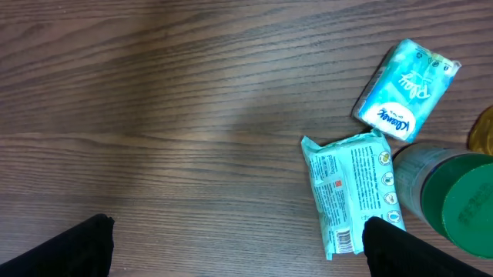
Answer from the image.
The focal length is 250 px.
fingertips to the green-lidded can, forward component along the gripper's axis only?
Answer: 7.2 cm
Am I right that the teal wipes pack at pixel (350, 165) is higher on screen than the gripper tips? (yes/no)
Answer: yes
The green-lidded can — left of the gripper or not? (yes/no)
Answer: no
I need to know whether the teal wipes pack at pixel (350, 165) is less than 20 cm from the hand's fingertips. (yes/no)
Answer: yes
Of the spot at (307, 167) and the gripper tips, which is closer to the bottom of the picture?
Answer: the gripper tips
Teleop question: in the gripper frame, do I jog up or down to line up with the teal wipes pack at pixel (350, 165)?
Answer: down
